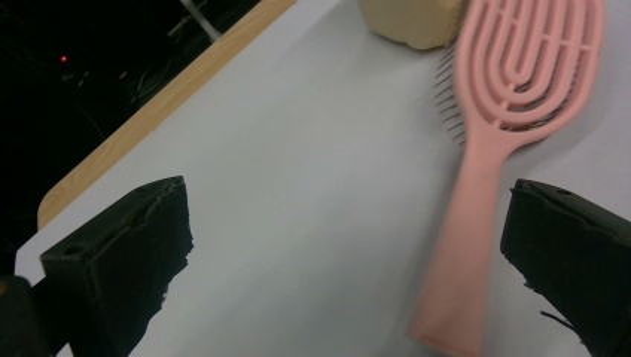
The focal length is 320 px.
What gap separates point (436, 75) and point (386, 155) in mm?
69

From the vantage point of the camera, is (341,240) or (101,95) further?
(101,95)

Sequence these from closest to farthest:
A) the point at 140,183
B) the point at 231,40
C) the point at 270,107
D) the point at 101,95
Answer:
the point at 270,107, the point at 140,183, the point at 231,40, the point at 101,95

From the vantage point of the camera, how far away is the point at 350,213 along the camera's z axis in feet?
0.67

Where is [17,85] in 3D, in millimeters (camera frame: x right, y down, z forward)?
(-984, -309, 1060)

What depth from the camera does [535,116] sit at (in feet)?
0.52

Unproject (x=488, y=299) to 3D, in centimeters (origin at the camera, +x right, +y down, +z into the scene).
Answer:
(8.2, 5.7, 15.2)

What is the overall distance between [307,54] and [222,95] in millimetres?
94

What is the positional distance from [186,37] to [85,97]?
654 mm

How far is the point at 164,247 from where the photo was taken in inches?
2.94

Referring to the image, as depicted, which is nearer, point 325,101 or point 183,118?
point 325,101

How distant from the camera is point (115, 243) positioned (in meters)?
0.06

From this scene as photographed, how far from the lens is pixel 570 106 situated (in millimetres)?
158

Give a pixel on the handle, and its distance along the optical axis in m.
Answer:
(465, 253), 0.140 m

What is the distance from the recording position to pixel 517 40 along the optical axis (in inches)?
6.37

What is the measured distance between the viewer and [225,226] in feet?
0.79

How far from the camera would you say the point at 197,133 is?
0.31m

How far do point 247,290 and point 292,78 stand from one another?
18.1cm
